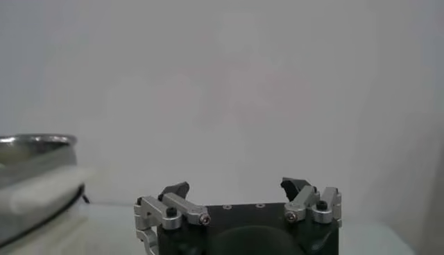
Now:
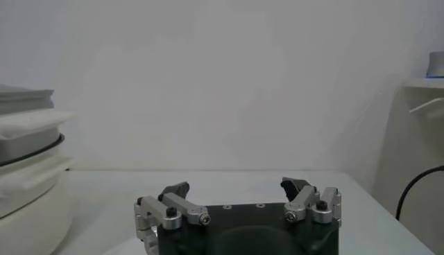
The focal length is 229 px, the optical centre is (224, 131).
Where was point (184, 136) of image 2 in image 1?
[206, 174]
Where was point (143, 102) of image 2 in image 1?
[165, 139]
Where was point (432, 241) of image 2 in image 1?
out of view
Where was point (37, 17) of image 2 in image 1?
[68, 55]
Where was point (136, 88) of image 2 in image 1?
[159, 124]
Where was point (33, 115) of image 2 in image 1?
[52, 182]
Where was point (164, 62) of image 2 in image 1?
[188, 98]
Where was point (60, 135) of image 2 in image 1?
[80, 187]
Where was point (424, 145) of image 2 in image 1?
out of view
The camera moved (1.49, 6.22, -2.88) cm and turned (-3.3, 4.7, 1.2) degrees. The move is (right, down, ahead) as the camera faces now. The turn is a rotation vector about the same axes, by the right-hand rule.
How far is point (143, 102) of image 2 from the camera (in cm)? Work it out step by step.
Match in image 1: (165, 139)
Lens distortion: small
Without the rotation = (165, 139) rotated by (3.3, -4.7, -1.2) degrees = (145, 127)
Parallax in y = 127 - 102 = 25 px
Pixels from centre = 127 - 131 = -4 px
Depth = (focal length * move down - pixels from centre * move ahead) / parallax = (229 * 6.22 - (-4) * (-2.88)) / 25 = (1424.38 - 11.52) / 25 = 1412.86 / 25 = 56.5 cm
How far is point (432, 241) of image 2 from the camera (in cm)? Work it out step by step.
Match in image 1: out of view, so can't triangulate
Depth by eye ~ 49.5 cm
